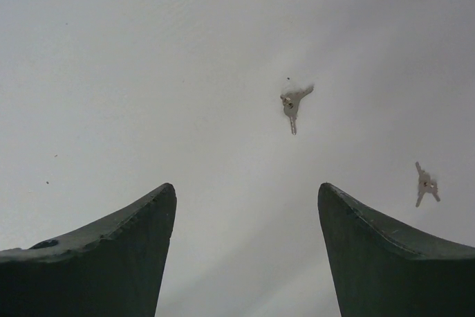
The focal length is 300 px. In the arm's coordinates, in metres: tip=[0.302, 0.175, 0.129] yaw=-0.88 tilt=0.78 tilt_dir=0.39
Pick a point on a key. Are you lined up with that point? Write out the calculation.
Key: pixel (292, 97)
Going straight down, the gripper lands at: (209, 153)
Gap right in the image ~ 0.081 m
Gap up in the image ~ 0.049 m
Image right, in the arm's axes = (cos(yaw), sin(yaw)) = (cos(-0.88), sin(-0.88)) = (0.637, -0.771)
Image up, in the arm's axes = (-sin(yaw), cos(yaw)) = (0.771, 0.637)
Move = gap right * image right + gap up * image up = 0.081 * (0.637, -0.771) + 0.049 * (0.771, 0.637) = (0.089, -0.031) m
Target = tip + move = (0.302, 0.175) + (0.089, -0.031) = (0.391, 0.144) m
Distance to move = sqrt(0.089**2 + (-0.031)**2) = 0.094 m
Lined up (within 0.02 m)? 0.094 >= 0.02, so no
